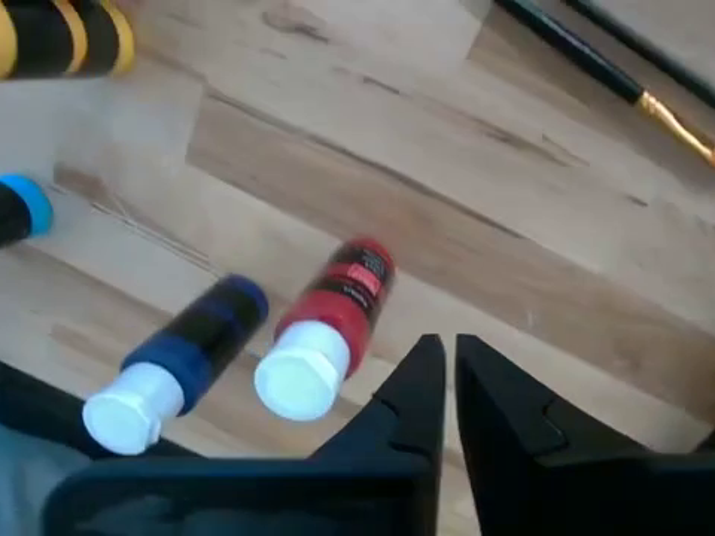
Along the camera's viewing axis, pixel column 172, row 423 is 31.9 cm out.
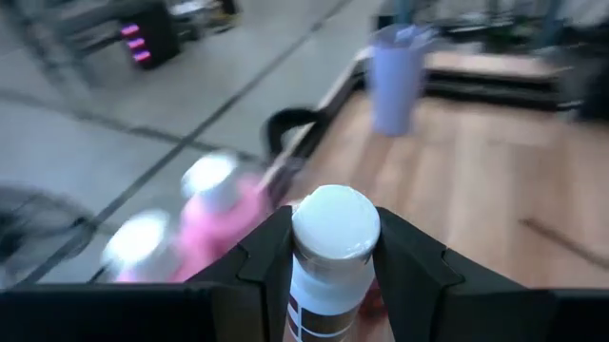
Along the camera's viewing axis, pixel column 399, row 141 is 43.7 cm out.
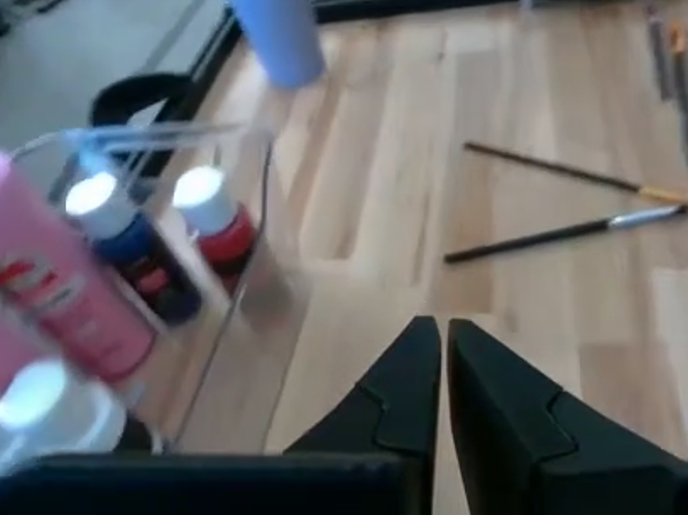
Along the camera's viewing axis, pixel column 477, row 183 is 37.8 cm out.
